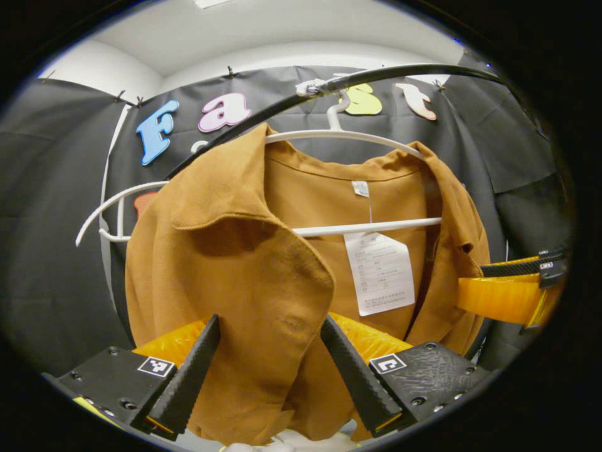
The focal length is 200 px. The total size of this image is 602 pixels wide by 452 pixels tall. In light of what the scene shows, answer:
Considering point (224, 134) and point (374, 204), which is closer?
point (374, 204)

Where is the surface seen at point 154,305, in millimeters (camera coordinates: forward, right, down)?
(98, -96, 61)

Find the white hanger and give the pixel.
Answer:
(360, 135)

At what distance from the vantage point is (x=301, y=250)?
0.109 metres

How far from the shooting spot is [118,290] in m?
0.510

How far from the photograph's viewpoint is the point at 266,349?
114mm

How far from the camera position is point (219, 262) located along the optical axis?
0.389 ft

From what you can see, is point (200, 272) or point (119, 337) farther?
point (119, 337)

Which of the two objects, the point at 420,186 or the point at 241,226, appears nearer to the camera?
the point at 241,226

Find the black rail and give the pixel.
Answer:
(404, 72)

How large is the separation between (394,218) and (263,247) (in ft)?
0.391

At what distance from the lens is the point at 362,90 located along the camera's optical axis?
0.621 m

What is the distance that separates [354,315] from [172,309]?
5.50 inches

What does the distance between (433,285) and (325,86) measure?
25.0 centimetres

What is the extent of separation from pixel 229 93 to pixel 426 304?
0.961 metres

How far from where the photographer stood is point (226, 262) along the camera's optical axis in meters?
0.119

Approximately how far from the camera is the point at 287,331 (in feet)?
0.360

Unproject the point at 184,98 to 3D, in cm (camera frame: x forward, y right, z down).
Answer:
(63.2, -50.7, -68.3)

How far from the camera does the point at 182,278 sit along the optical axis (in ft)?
0.361
